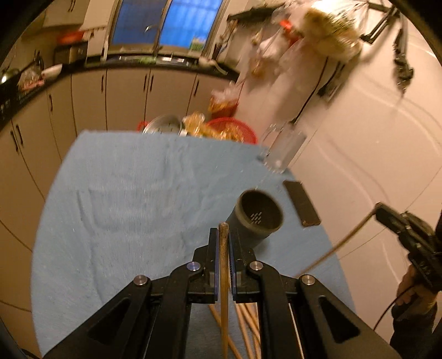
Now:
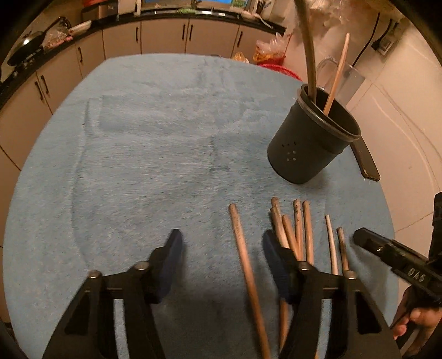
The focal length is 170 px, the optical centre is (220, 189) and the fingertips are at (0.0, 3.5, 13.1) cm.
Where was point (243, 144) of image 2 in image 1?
[203, 233]
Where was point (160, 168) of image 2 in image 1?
[152, 260]
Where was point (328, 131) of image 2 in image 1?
[256, 232]
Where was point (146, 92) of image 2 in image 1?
[124, 187]
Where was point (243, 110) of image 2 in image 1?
[201, 198]
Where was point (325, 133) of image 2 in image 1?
[253, 233]
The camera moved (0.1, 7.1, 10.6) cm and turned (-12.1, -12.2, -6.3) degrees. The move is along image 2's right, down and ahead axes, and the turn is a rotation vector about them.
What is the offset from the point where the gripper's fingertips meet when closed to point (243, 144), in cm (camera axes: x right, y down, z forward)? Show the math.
Same point in image 1: (203, 233)
Lens distortion: too large to triangulate
Depth ≈ 20.8 cm
Right of the camera ≈ 2.8 cm
Down from the camera ≈ -5.7 cm
From the fingertips = (right, down, depth) - fingertips = (2.8, -5.7, 20.8) - (0.0, 3.5, 13.1) = (2.8, -9.2, 7.7) cm
Would the fingertips close on that exact spot? no
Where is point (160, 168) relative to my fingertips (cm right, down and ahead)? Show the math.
Same point in image 1: (152, 260)
Lens distortion: too large to triangulate
Depth ≈ 16.9 cm
Right of the camera ≈ -6.4 cm
Down from the camera ≈ -2.2 cm
From the fingertips = (right, down, depth) - fingertips = (-6.4, -2.2, 16.9) - (0.0, 3.5, 13.1) = (-6.4, -5.7, 3.8) cm
Would the fingertips close on that exact spot? no
